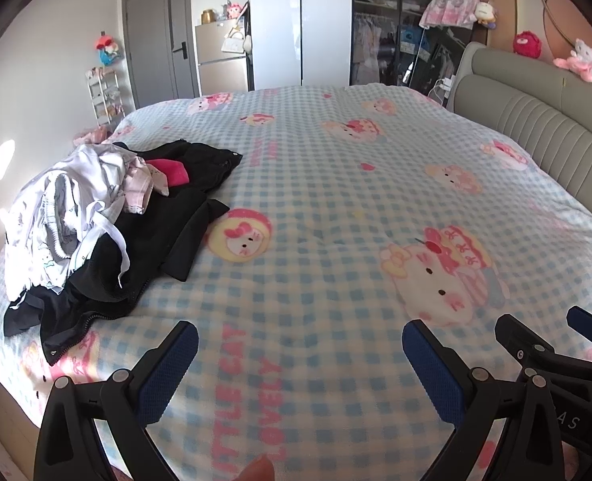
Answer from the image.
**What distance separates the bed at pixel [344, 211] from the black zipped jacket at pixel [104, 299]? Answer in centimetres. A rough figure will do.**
roughly 40 cm

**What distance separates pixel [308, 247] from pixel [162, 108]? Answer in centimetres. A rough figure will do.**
roughly 120 cm

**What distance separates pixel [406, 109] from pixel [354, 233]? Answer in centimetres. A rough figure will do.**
roughly 85 cm

